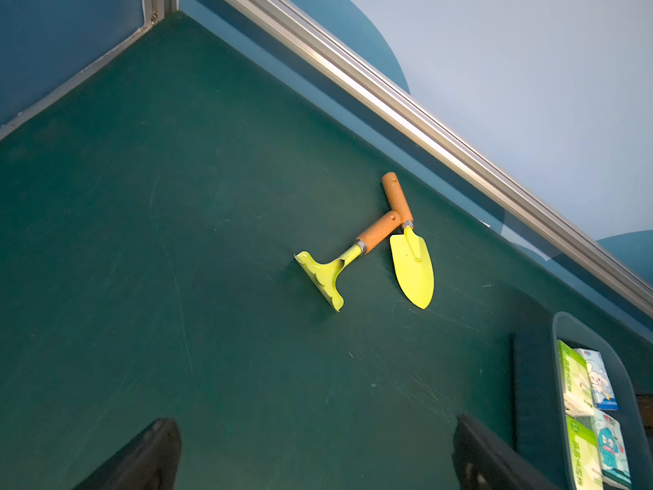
If the yellow-green shovel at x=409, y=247 were pulled directly toward the green packet at x=585, y=466, would it move to the left or right in the image? right
If the green packet at x=585, y=466 were mistakenly moved to exactly where the yellow-green shovel is, would it shift to the right or left? left
